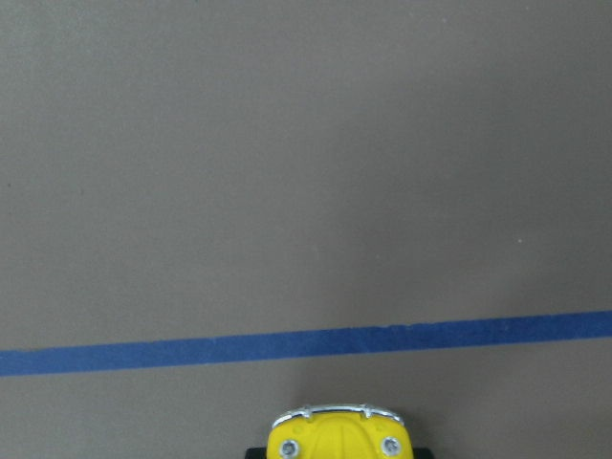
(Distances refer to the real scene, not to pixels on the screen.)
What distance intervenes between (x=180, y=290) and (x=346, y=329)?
0.213 feet

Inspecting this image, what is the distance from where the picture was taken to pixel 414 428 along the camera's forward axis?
6.71 inches

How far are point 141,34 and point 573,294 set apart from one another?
18.8 cm

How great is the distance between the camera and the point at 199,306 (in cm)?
16.9

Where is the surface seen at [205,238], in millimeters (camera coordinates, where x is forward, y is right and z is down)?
(168, -38, 3)

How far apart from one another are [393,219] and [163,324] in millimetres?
96

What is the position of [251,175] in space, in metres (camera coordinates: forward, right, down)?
(0.166, -0.021, -0.021)

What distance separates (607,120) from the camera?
16.4cm

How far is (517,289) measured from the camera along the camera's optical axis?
0.167 meters

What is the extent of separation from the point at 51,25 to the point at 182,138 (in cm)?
6.4

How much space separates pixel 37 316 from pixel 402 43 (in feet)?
0.563

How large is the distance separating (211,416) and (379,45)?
0.153 m

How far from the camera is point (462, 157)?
165 millimetres

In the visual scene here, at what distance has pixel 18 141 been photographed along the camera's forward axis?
166mm

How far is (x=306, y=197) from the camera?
16.6 cm

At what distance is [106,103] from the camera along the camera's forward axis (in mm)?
165

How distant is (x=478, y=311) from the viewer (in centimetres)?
16.8

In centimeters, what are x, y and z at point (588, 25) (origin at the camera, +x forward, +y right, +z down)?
(16.2, 10.4, -7.6)
